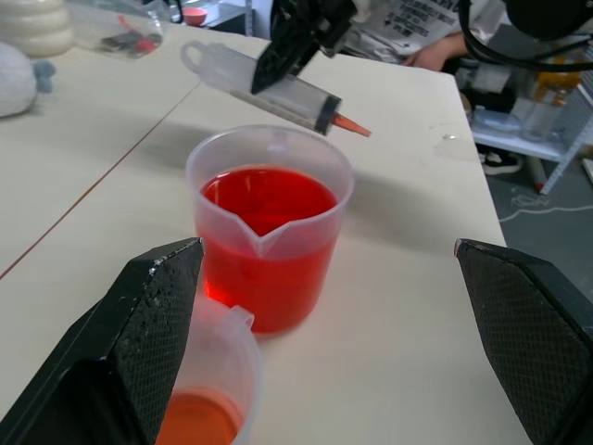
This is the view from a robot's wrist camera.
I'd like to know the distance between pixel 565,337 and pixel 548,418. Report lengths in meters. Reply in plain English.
The distance separating pixel 565,337 and pixel 548,418 is roughly 0.017 m.
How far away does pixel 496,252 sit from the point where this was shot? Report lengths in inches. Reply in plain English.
In this image, the depth of pixel 496,252 is roughly 3.2 in.
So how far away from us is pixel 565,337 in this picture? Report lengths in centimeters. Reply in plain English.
The camera sees pixel 565,337 at a depth of 6.1 cm.
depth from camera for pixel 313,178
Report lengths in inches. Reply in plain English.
Pixel 313,178 is at a depth of 9.3 in.
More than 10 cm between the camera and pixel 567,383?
Nope
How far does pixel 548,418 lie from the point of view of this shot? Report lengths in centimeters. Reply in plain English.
Seen from the camera, pixel 548,418 lies at a depth of 6.5 cm.
